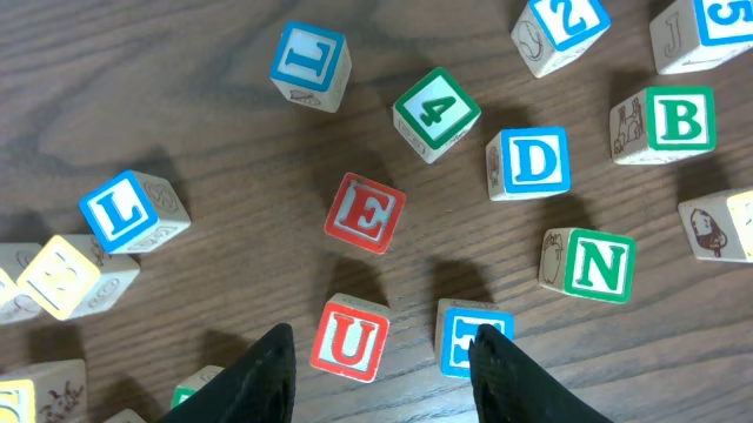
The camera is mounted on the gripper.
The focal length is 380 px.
**I want to know how far the blue block at pixel 121,216 is from the yellow block at pixel 59,276. Answer in cm. Number only.**
4

**To pick up the blue block at pixel 121,216, how wide is it across? Answer in cm. Number only.**
3

**What gripper opening do I need for the yellow block at pixel 59,276? Answer in cm. Number only.**
3

**Give the depth of the yellow block at pixel 59,276 relative to the camera. Answer in cm. Number only.**
18

